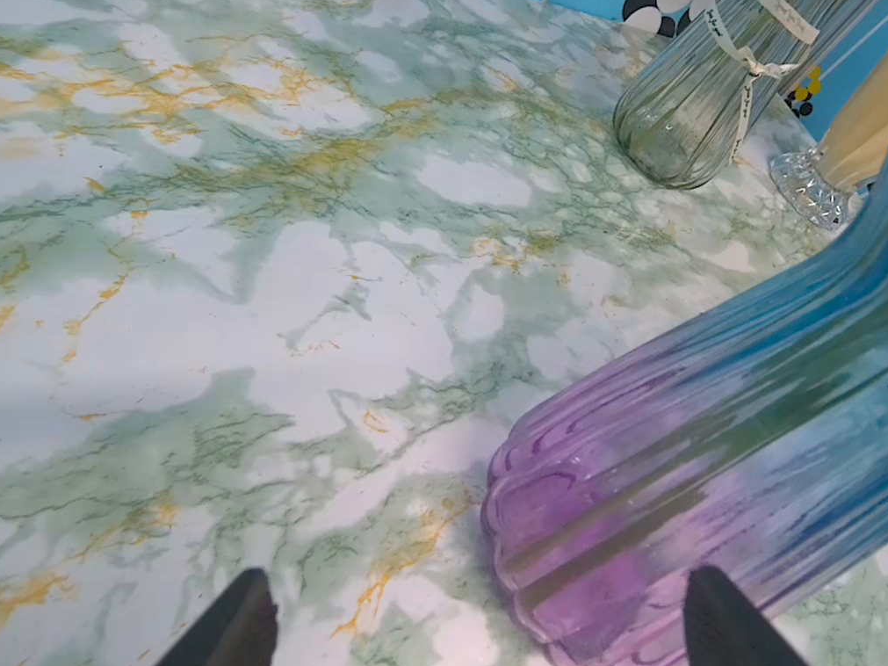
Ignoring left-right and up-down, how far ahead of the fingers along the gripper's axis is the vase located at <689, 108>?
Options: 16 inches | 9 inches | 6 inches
16 inches
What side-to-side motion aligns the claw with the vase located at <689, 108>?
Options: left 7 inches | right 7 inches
right 7 inches
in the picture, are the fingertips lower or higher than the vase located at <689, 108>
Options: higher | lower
lower
